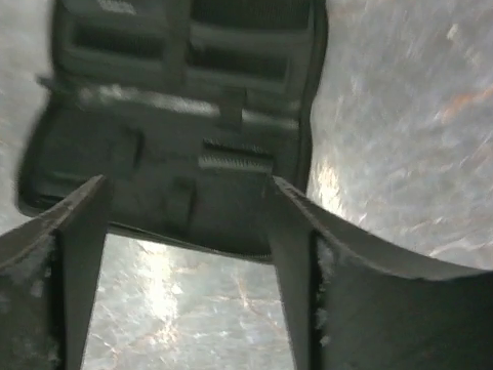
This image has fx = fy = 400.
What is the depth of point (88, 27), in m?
0.33
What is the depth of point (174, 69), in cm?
31.9
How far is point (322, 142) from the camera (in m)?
0.31
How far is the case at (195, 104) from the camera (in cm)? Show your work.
Actual size ≈ 21.9 cm
Edges: (49, 75), (309, 127)
Size in the image = √((309 - 49)² + (127 - 75)²) = 265 px
Distance = focal length × actual size / size in the image = 400 × 21.9 / 265 = 33.1 cm
